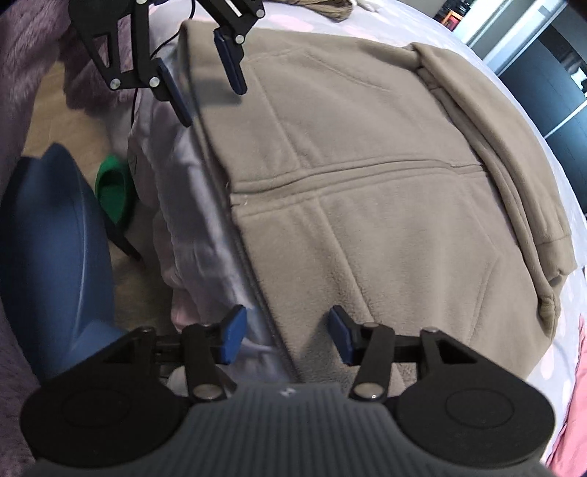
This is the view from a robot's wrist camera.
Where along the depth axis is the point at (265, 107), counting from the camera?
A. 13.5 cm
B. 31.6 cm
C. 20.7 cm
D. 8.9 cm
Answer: C
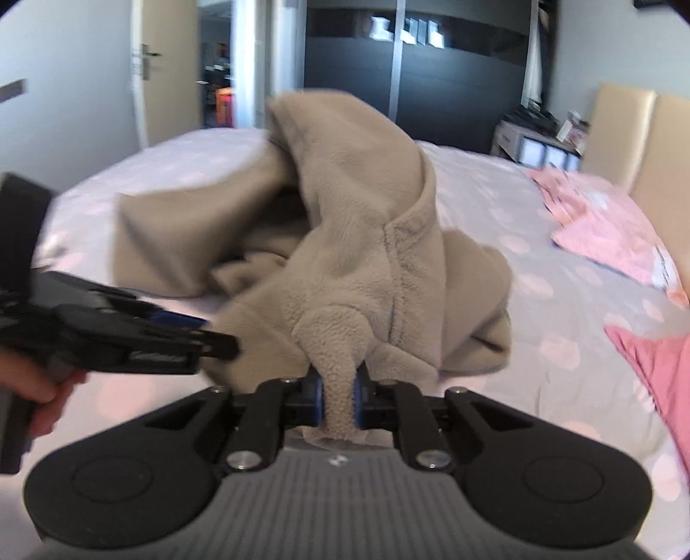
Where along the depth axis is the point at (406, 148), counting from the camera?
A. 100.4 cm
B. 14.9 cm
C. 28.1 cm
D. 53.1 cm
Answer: C
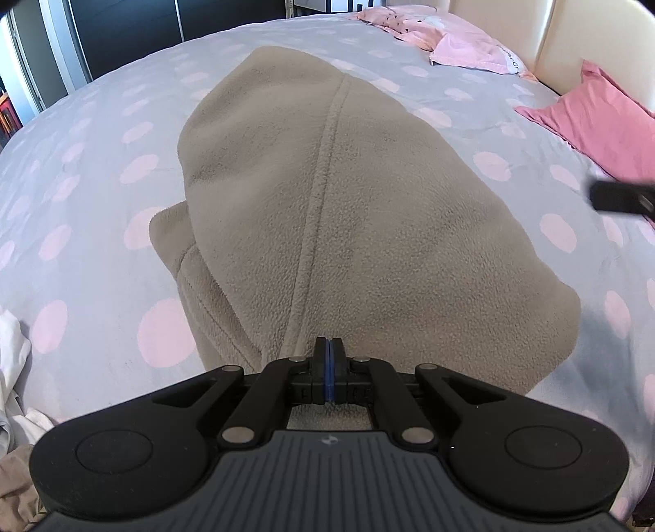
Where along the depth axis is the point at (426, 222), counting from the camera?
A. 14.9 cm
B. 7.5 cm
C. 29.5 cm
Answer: A
